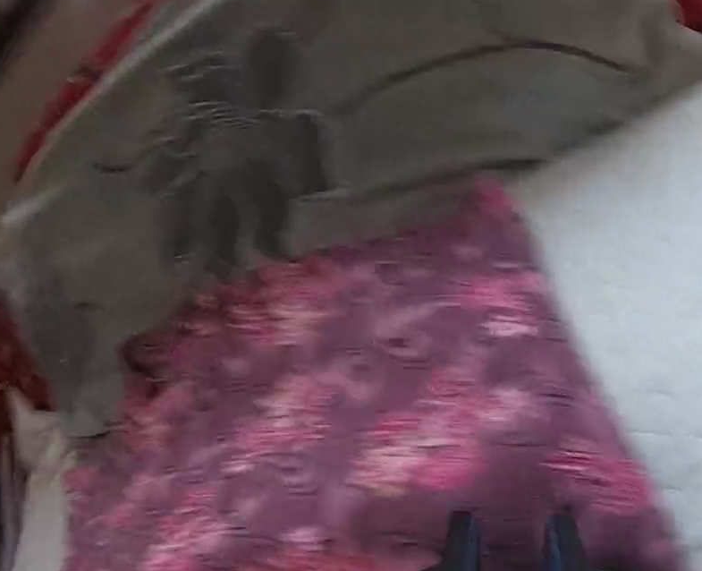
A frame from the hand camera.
Which is nearest the camera out of the surface at (x=269, y=162) and the surface at (x=602, y=225)?
Answer:
The surface at (x=602, y=225).
How far off is the surface at (x=187, y=203) from whoever took this picture in cm?
Answer:
About 39.3 centimetres.
If I'm looking through this camera, how far away is the surface at (x=496, y=281) in cm?
Answer:
About 26.2 centimetres.
What is the distance between the surface at (x=650, y=116) and the surface at (x=101, y=432), measured point to point in cm?
Answer:
About 51.3 centimetres.
What's the 3D distance the surface at (x=187, y=203) to the surface at (x=496, y=281) in cm?
Answer:
About 24.1 centimetres.
